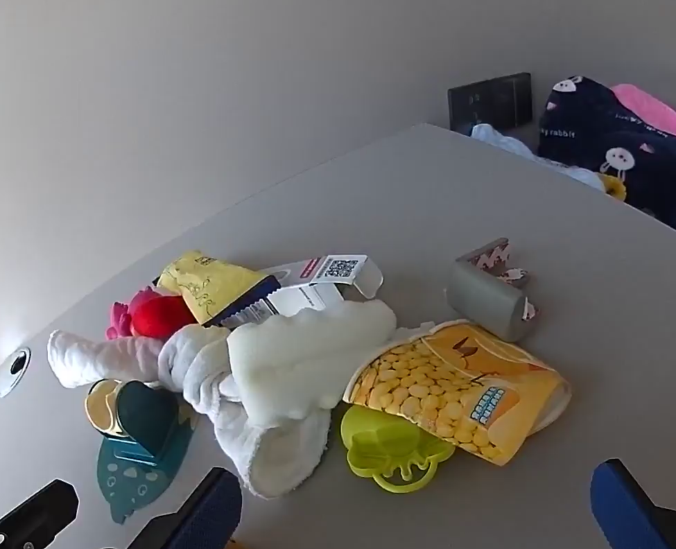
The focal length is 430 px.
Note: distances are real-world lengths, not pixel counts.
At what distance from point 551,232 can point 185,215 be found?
1.196ft

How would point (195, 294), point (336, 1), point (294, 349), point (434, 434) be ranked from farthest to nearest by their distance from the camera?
point (336, 1)
point (195, 294)
point (294, 349)
point (434, 434)

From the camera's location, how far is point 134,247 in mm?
430

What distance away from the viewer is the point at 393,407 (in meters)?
0.173

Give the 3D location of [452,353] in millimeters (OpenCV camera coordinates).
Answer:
(55, 38, 197)

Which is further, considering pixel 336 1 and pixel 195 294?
pixel 336 1

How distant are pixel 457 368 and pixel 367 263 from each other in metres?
0.078

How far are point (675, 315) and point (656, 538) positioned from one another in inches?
9.36

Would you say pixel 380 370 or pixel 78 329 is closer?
pixel 380 370

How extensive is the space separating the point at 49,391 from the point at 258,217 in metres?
0.266

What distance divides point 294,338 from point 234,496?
0.109 meters

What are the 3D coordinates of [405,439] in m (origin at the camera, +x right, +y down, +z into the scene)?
(0.029, 0.073, 0.179)

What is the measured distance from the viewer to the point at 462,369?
0.182 m

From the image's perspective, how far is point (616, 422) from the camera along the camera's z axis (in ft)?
0.590

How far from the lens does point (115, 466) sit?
23.7cm

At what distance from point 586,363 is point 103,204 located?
17.64 inches

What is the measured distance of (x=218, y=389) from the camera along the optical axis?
0.230 meters

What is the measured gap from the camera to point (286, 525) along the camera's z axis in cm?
18.6

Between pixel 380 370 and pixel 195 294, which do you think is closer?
pixel 380 370

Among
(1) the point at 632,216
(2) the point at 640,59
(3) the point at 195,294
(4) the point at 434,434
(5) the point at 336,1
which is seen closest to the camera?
(4) the point at 434,434

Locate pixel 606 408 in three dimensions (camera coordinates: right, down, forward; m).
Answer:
(0.144, 0.069, 0.188)

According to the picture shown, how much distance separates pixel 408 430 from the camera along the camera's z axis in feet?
0.586

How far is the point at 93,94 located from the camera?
33.9cm
